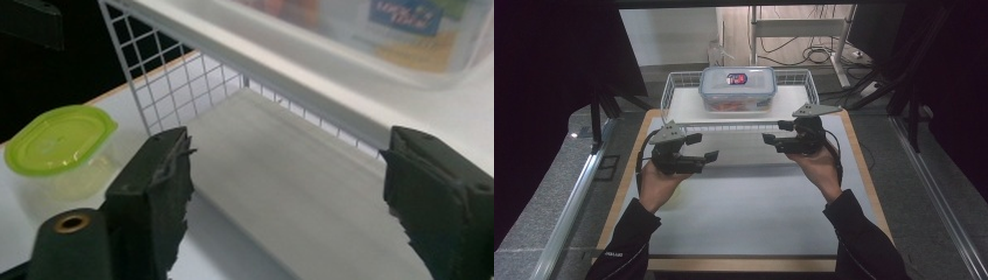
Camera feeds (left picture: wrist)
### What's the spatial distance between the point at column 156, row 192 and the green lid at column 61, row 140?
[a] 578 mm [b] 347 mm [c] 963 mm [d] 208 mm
b

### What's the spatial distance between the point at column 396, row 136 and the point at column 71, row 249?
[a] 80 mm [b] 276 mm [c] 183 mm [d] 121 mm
a

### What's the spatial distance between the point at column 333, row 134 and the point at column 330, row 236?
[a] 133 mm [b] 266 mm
a

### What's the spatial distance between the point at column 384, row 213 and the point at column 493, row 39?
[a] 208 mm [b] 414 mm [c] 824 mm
a

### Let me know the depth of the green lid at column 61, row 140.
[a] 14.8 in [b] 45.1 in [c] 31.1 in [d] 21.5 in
a

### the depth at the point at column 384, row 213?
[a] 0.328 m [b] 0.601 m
a

